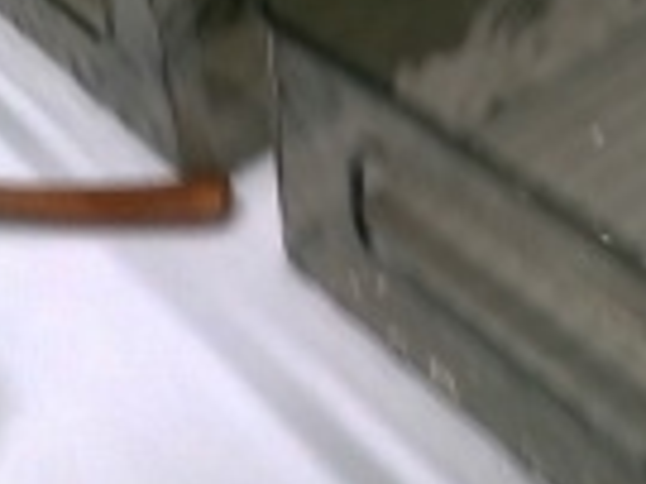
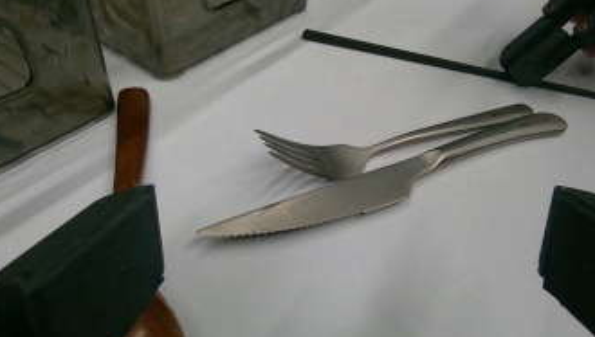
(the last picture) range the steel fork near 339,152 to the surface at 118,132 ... 4 in
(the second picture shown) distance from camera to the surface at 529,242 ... 7 in
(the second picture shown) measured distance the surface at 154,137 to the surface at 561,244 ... 7 in
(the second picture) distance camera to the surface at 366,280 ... 6 in
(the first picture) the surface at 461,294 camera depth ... 8 in
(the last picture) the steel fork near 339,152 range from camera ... 8 in
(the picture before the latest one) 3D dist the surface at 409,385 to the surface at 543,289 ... 2 in
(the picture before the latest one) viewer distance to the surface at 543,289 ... 7 in
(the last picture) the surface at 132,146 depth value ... 7 in
